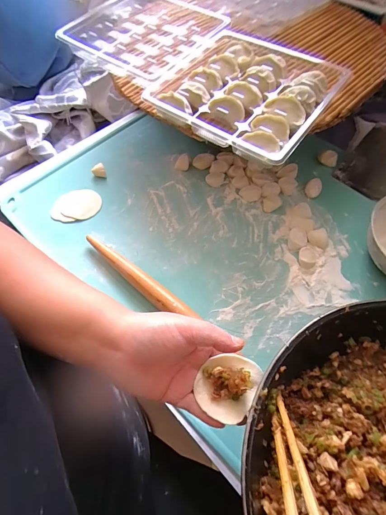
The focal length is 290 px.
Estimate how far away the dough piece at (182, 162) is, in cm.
50.9
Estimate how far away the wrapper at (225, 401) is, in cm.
26.5
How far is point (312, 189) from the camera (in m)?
0.47
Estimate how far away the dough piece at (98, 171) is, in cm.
50.5
